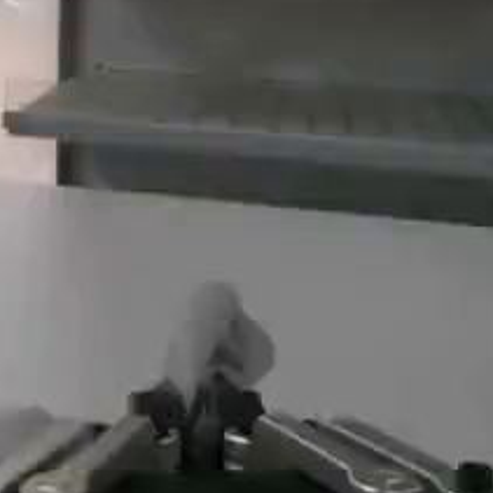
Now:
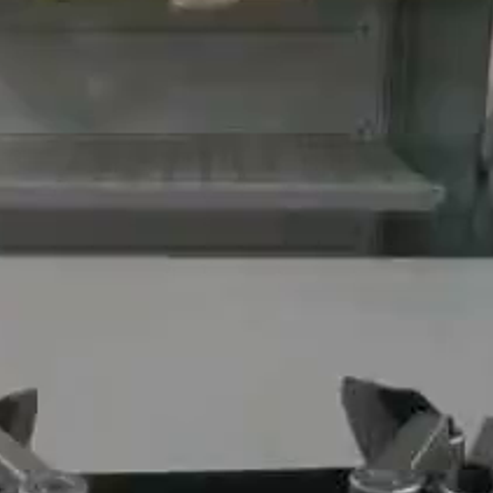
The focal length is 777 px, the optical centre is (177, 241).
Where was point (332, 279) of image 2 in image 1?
out of view
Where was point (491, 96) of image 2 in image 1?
out of view
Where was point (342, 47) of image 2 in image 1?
out of view
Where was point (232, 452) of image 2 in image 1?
[418, 431]
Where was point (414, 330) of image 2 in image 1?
out of view
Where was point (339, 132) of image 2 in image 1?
out of view
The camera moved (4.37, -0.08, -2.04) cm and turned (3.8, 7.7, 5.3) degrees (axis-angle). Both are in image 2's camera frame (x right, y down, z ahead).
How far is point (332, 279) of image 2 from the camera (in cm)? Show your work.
Same point in image 1: out of view, so can't triangulate
Estimated depth ≈ 62.1 cm
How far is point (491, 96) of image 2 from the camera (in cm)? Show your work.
Same point in image 1: out of view, so can't triangulate
Estimated depth ≈ 103.6 cm
